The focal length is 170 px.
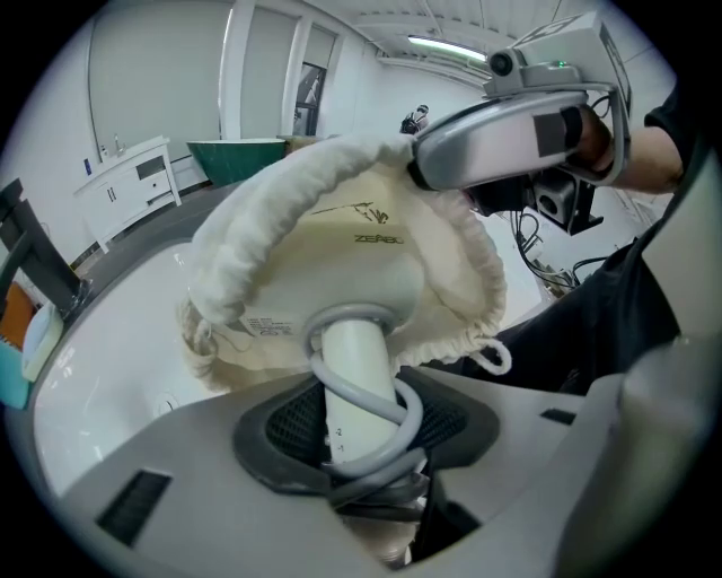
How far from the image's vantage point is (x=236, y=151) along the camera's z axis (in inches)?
48.26

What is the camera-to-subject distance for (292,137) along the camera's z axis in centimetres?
178.1

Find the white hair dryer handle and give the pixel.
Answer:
(359, 384)
